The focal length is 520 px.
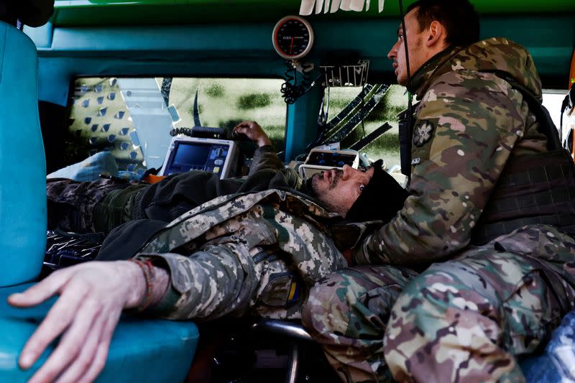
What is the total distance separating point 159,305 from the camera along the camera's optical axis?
3.57 ft

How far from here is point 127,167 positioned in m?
3.99

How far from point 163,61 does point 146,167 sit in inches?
31.5

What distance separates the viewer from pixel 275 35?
3340 mm

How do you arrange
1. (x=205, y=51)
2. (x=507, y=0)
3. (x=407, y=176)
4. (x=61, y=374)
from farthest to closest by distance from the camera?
(x=205, y=51) → (x=507, y=0) → (x=407, y=176) → (x=61, y=374)

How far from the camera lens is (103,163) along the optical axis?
3.19m

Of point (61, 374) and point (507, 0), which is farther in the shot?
point (507, 0)

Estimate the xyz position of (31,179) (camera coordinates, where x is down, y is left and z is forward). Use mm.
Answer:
(-28, 588, 1203)

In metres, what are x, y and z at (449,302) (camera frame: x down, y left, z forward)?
(0.22, -0.32, 1.02)

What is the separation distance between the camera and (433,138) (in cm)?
145

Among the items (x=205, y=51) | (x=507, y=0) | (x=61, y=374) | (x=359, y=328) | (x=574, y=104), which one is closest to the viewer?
(x=61, y=374)

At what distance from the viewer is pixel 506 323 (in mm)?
1058

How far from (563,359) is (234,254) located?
78 cm

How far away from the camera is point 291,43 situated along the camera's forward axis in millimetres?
3359

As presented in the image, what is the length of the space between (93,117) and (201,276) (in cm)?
330

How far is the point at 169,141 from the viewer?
3.93m

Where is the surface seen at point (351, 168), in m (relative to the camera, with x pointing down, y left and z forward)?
(-0.09, -0.25, 2.10)

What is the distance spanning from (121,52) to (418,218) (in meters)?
3.20

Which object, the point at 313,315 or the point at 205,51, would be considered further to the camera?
the point at 205,51

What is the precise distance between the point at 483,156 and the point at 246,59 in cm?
252

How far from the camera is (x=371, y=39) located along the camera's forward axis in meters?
3.29

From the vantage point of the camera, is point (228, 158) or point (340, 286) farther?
point (228, 158)

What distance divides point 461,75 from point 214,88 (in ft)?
8.25
